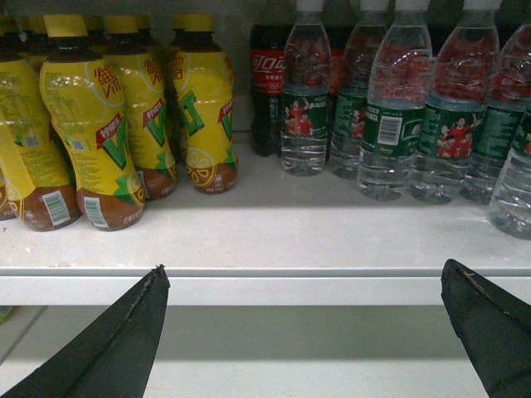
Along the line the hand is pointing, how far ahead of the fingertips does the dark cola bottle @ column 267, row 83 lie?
Looks like 41.4 cm.
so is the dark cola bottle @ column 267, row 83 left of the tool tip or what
Yes
